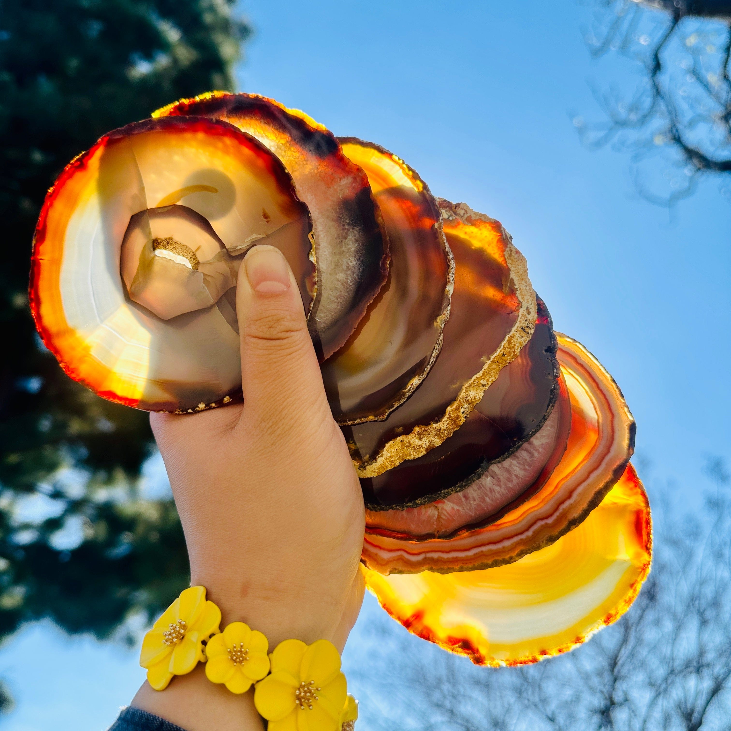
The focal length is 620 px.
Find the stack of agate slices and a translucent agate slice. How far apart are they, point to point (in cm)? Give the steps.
Stack of agate slices: at (386, 346), depth ≈ 20.3 cm
Translucent agate slice: at (153, 262), depth ≈ 19.8 cm
Offset across the image ≈ 7.9 cm
Depth offset = 20.3 - 19.8 = 0.5 cm
Straight-line distance = √(offset across the image² + depth offset²) = √(7.9² + 0.5²) = 7.9 cm
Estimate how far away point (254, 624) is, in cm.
21.4
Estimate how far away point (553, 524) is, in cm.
24.3
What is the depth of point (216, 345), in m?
0.20
